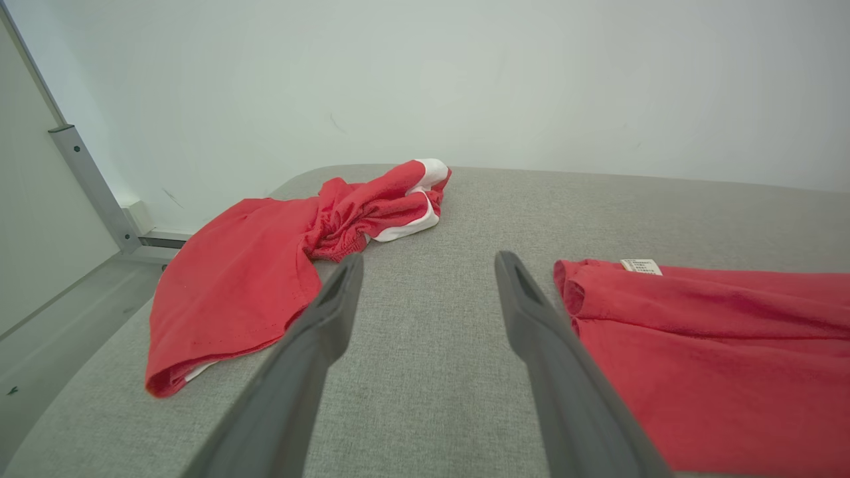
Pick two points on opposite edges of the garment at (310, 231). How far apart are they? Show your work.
True size ≈ 25.4 cm
Opposite edges: (149, 350), (403, 164)
Size in pixels = sqrt((403 - 149)^2 + (350 - 164)^2) = 315 px
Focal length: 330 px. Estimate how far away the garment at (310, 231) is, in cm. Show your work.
Distance from the camera = focal length * true size / size in pixels = 330 * 25.4 / 315 = 26.6 cm
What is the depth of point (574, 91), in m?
0.562
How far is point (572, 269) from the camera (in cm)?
24.8
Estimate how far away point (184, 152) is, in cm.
72.7
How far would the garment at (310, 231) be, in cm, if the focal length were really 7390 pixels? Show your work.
Distance from the camera = focal length * true size / size in pixels = 7390 * 25.4 / 315 = 595.9 cm
